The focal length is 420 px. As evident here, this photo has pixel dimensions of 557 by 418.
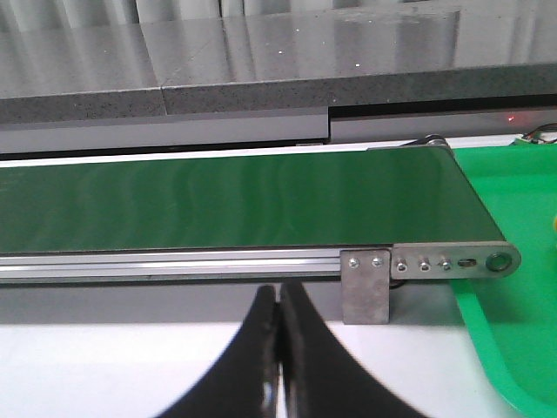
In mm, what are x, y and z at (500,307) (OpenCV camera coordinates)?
(163, 80, 320)

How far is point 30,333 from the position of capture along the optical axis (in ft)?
1.165

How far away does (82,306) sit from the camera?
37.7cm

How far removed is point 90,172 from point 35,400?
0.214 metres

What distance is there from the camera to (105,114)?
59.5 cm

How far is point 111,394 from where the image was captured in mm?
299

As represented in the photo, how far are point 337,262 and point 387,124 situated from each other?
0.342 m

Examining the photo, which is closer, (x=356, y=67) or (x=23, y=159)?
(x=356, y=67)

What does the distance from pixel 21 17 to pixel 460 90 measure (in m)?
1.073

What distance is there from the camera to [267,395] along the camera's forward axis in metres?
0.067

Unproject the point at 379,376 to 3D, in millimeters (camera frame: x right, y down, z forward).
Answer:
(66, 118, 288)

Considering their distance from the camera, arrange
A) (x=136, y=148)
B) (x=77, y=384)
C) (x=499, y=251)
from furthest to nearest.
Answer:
1. (x=136, y=148)
2. (x=77, y=384)
3. (x=499, y=251)

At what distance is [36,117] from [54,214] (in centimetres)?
30.1

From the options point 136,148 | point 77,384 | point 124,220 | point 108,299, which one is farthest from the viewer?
point 136,148

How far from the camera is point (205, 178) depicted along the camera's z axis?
40.0cm

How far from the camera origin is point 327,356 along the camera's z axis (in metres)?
0.078

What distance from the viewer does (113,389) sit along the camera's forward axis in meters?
0.302

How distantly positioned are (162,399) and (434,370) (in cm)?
18.5

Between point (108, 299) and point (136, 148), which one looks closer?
point (108, 299)

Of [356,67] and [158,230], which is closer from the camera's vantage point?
[158,230]

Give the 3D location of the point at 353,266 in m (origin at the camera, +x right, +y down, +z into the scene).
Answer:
(0.050, 0.047, 0.298)

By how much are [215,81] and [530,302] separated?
1.456ft

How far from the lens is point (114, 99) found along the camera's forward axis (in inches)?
22.96
